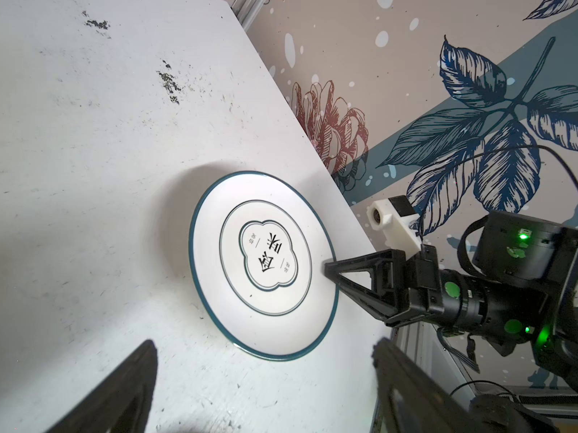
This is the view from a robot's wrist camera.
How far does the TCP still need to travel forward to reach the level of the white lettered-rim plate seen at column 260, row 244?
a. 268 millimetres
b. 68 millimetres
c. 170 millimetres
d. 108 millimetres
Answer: c.
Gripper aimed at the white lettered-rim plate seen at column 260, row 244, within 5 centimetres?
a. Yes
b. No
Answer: b.
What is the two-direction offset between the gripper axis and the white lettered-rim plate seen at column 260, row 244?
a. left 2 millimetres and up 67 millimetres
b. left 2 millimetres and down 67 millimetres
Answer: b.
